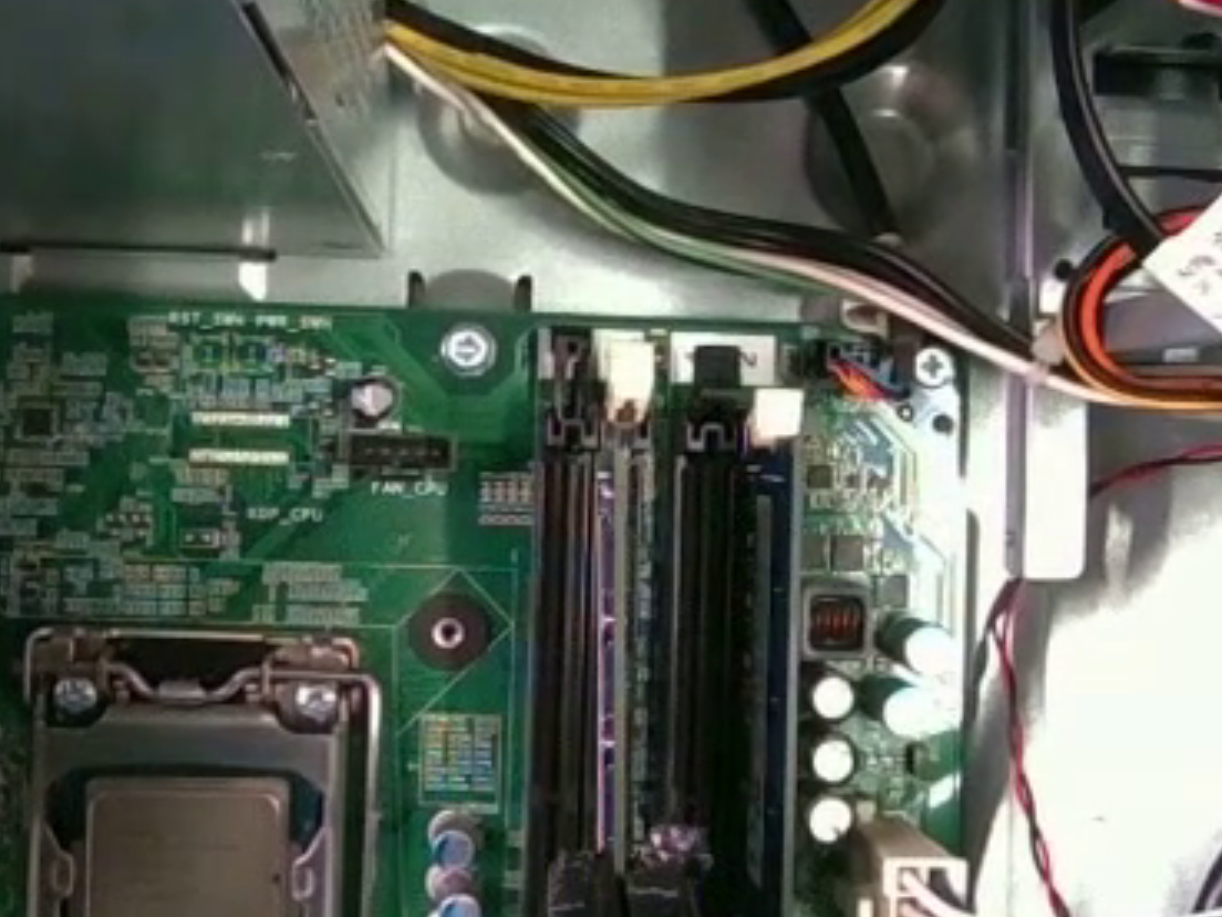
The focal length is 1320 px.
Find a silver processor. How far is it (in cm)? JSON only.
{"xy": [187, 878], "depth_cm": 19.4}
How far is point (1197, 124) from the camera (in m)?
0.21
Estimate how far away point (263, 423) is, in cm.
20.2
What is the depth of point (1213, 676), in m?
0.22
